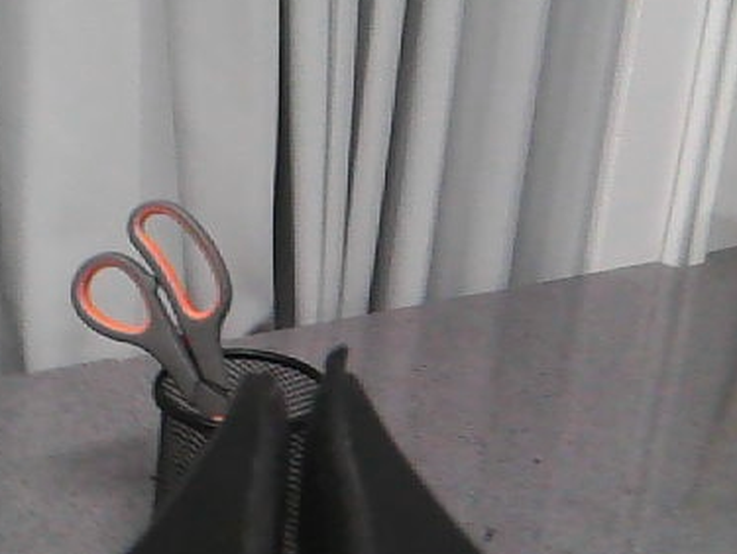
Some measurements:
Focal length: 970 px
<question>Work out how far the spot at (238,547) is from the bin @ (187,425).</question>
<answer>38.4cm.</answer>
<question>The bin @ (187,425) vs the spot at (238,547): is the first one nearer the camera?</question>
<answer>No.</answer>
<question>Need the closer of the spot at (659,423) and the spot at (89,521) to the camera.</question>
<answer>The spot at (89,521).</answer>
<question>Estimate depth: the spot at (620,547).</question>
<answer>57.3cm.</answer>
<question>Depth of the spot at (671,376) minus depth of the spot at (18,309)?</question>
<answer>13.5cm.</answer>
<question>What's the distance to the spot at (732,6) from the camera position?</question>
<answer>107.0cm.</answer>
